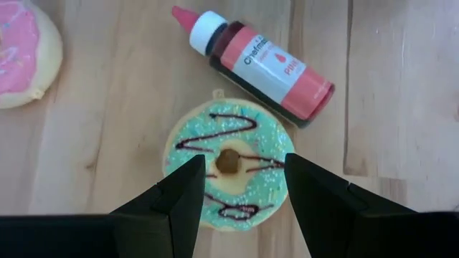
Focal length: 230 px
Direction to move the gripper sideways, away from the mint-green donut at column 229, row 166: right.
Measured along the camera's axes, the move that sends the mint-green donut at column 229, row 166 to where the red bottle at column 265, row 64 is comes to 2.1 cm to the right, 5.9 cm up and 0.2 cm back.
